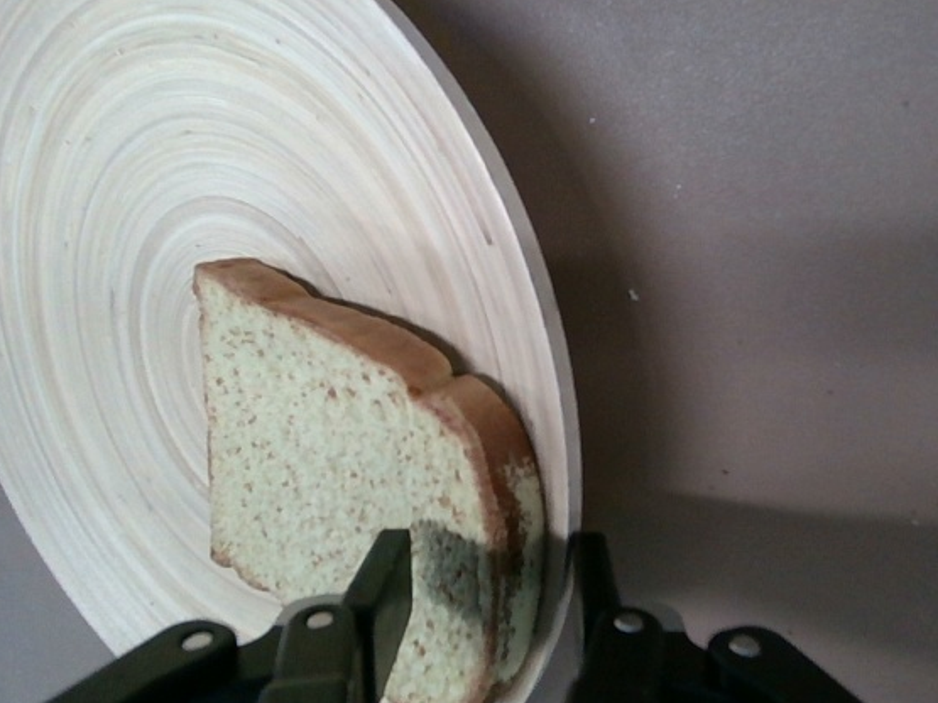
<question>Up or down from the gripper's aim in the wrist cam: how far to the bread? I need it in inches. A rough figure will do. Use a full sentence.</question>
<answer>To line the gripper up with the bread in its own frame, it must move 1 inch up.</answer>
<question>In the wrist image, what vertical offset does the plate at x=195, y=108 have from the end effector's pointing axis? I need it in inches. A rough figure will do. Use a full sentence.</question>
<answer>Aligning the fingers with the plate, as seen in the wrist camera, takes a vertical move of 5 inches up.</answer>
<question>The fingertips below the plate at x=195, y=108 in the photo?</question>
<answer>Yes.</answer>
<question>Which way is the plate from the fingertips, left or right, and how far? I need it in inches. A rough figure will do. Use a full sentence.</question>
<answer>Laterally, the plate lies away from the gripper tips by 4 inches left.</answer>
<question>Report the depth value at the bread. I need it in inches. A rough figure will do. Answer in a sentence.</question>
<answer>The camera's distance to the bread comes out to 7 inches.</answer>
